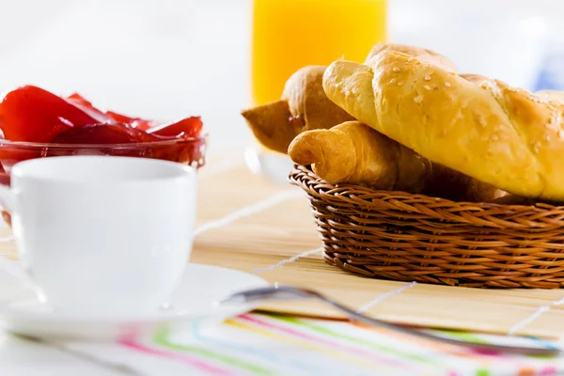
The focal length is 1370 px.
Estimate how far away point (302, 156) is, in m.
0.65
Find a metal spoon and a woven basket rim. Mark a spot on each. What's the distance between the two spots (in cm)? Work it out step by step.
Metal spoon: pixel (377, 322), depth: about 55.8 cm
Woven basket rim: pixel (415, 196), depth: about 64.5 cm
Gap across the image: about 5.6 cm
Depth gap = 64.5 - 55.8 = 8.7 cm
Distance = sqrt(gap across the image^2 + depth gap^2) = sqrt(5.6^2 + 8.7^2) = 10.3 cm
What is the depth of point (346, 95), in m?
0.67
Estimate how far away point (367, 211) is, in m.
0.67
